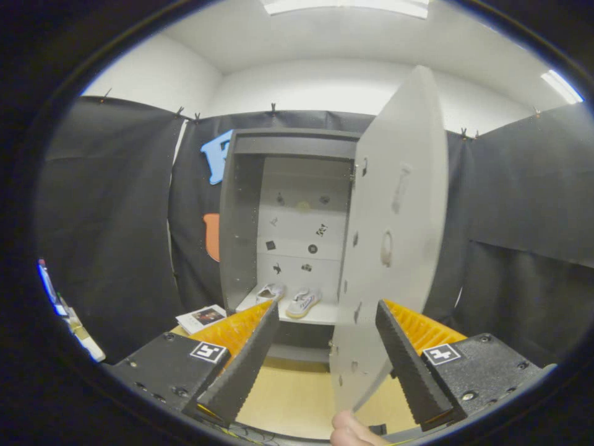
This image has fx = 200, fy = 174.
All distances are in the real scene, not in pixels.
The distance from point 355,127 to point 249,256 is 891 millimeters.
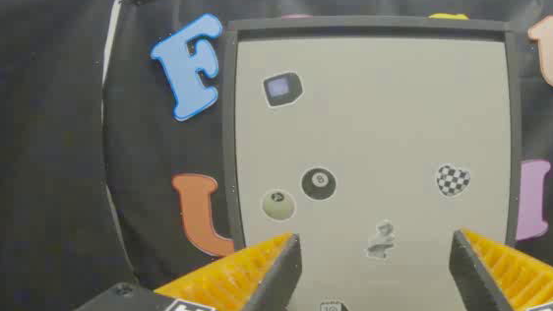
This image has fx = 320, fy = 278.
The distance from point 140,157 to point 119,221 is 289 millimeters.
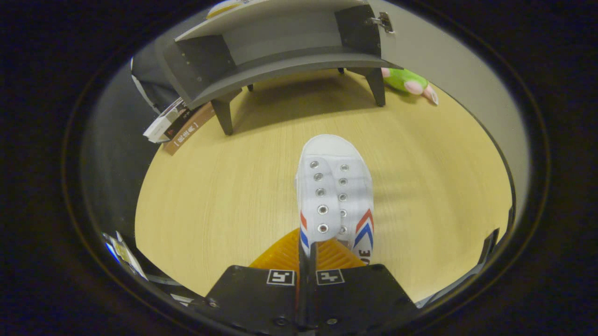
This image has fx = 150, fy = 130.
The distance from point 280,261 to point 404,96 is 508 millimeters.
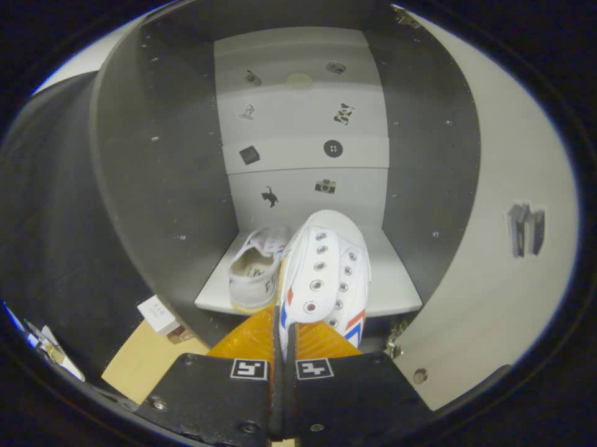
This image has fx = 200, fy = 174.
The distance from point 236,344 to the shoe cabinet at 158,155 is 240 millimeters.
